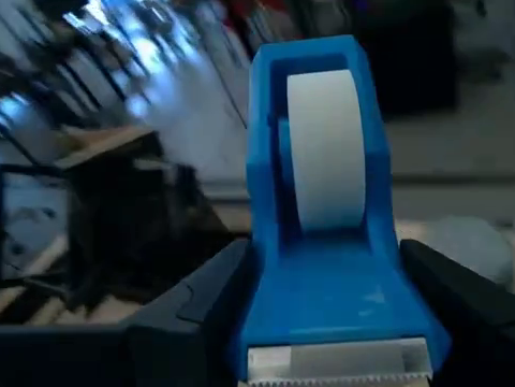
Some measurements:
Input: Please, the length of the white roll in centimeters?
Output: 4.4 centimeters
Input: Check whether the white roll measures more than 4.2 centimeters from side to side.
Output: no
